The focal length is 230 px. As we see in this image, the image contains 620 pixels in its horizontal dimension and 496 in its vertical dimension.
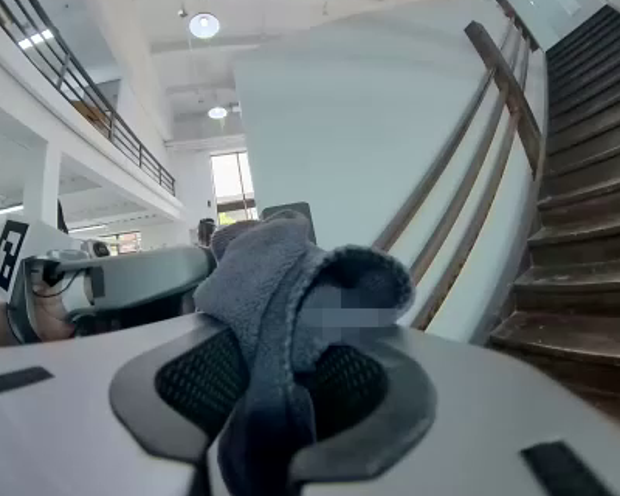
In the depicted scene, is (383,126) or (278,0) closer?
(383,126)

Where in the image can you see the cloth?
[282,296]

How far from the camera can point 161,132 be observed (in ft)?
16.077

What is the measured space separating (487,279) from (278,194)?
1196 millimetres

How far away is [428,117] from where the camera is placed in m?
1.100

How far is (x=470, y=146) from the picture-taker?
1181 millimetres

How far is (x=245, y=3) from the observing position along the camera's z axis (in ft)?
9.709

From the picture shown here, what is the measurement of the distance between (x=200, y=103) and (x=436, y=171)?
23.421 ft

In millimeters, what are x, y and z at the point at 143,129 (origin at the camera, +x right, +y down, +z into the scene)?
(-3759, -2531, 4021)

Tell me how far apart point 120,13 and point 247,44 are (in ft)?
9.621

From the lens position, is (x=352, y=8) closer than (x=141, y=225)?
Yes

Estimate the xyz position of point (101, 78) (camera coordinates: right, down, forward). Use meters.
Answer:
(-4.056, -3.099, 2.705)

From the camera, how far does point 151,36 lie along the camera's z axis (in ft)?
9.709

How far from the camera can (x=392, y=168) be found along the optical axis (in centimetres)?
101.6

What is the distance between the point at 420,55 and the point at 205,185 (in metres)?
5.661

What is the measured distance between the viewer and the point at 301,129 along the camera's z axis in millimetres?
890

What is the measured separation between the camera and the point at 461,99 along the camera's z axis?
1.200m

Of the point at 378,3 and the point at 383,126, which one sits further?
the point at 378,3
